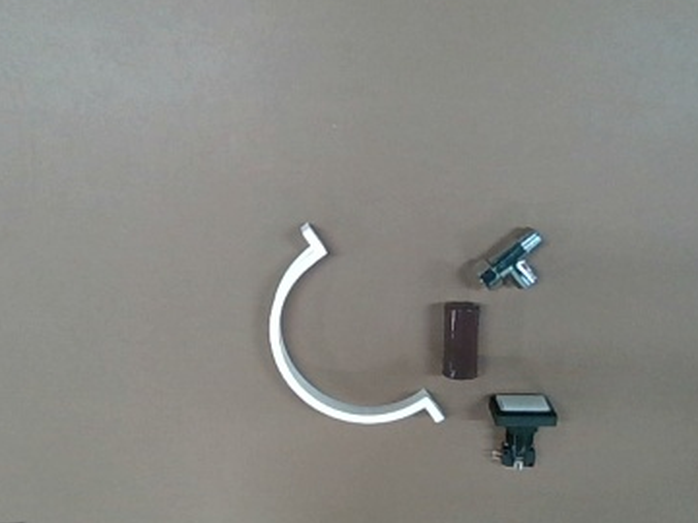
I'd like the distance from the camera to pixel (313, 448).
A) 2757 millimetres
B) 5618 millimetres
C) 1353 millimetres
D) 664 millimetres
D) 664 millimetres
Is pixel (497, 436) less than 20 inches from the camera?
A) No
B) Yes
A) No
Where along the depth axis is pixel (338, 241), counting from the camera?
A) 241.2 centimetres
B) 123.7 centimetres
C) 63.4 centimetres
C) 63.4 centimetres
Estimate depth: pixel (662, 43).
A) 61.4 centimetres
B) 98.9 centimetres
A) 61.4 centimetres
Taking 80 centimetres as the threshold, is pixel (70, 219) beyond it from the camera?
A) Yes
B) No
B) No
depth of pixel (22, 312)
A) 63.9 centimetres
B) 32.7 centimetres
A) 63.9 centimetres
